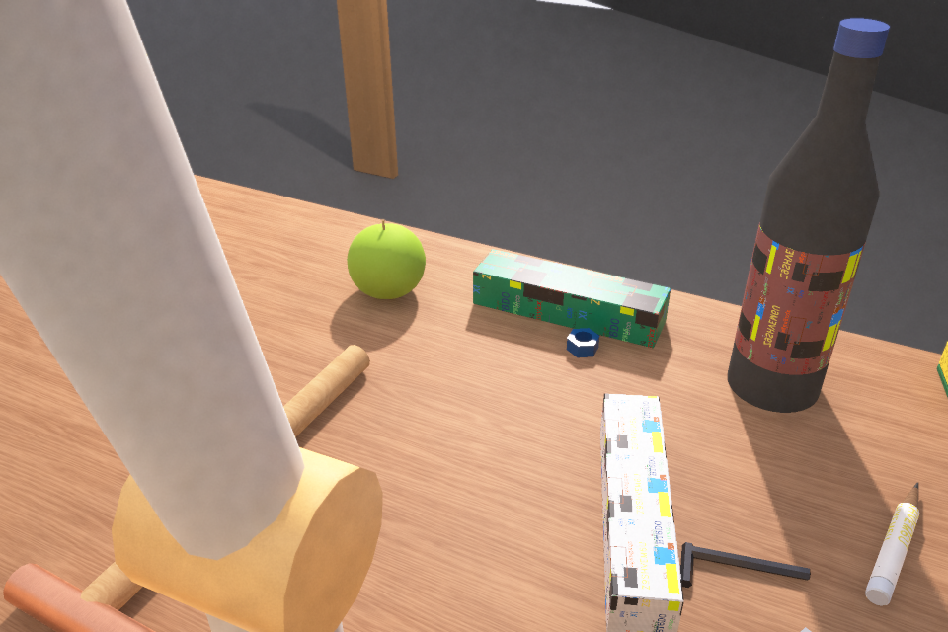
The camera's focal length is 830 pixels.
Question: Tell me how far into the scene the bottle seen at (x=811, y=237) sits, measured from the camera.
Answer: The distance from the camera to the bottle seen at (x=811, y=237) is 0.590 m.

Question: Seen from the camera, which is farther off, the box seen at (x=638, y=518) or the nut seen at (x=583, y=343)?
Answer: Of the box seen at (x=638, y=518) and the nut seen at (x=583, y=343), the one with the larger depth is the nut.

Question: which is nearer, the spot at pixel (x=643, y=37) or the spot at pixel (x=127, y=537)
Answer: The nearer to the camera, of the spot at pixel (x=643, y=37) and the spot at pixel (x=127, y=537), is the spot at pixel (x=127, y=537).

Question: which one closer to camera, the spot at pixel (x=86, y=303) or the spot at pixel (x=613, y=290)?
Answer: Of the spot at pixel (x=86, y=303) and the spot at pixel (x=613, y=290), the lower depth value goes to the spot at pixel (x=86, y=303).

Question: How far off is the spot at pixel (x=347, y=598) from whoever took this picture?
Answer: The distance between the camera and the spot at pixel (x=347, y=598) comes out to 0.358 m.

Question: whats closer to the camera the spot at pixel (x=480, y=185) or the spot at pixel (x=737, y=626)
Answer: Between the spot at pixel (x=480, y=185) and the spot at pixel (x=737, y=626), the one closer to the camera is the spot at pixel (x=737, y=626).

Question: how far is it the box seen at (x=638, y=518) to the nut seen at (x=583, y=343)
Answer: Between the box seen at (x=638, y=518) and the nut seen at (x=583, y=343), the distance is 0.227 m.

